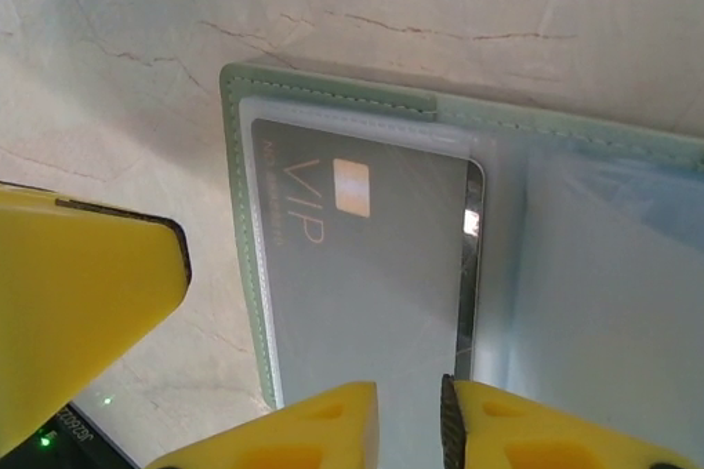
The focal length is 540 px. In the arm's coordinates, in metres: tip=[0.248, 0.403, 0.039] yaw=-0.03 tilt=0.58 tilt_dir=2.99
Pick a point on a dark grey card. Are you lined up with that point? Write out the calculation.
Dark grey card: pixel (369, 222)
Spot straight below the gripper: (460, 354)
Gap right in the image ≈ -0.021 m
Gap up in the image ≈ 0.023 m
Image right, in the arm's axes = (cos(yaw), sin(yaw)) = (cos(-0.03), sin(-0.03)) = (1.000, -0.030)
Image up, in the arm's axes = (-sin(yaw), cos(yaw)) = (0.030, 1.000)
Move = gap right × image right + gap up × image up = -0.021 × (1.000, -0.030) + 0.023 × (0.030, 1.000) = (-0.020, 0.024) m
New position = tip + move = (0.248, 0.403) + (-0.020, 0.024) = (0.228, 0.427) m
Length of the move = √((-0.020)² + 0.024²) = 0.031 m
Lined up (within 0.02 m)? 0.031 ≥ 0.02, so no
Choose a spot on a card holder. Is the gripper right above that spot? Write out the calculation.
Card holder: pixel (666, 286)
Spot straight below the gripper: (460, 354)
Gap right in the image ≈ 0.033 m
Gap up in the image ≈ 0.025 m
Image right, in the arm's axes = (cos(yaw), sin(yaw)) = (cos(-0.03), sin(-0.03)) = (1.000, -0.030)
Image up, in the arm's axes = (-sin(yaw), cos(yaw)) = (0.030, 1.000)
Move = gap right × image right + gap up × image up = 0.033 × (1.000, -0.030) + 0.025 × (0.030, 1.000) = (0.034, 0.024) m
New position = tip + move = (0.248, 0.403) + (0.034, 0.024) = (0.282, 0.427) m
Length of the move = √(0.034² + 0.024²) = 0.042 m
Lined up (within 0.02 m)? 0.042 ≥ 0.02, so no
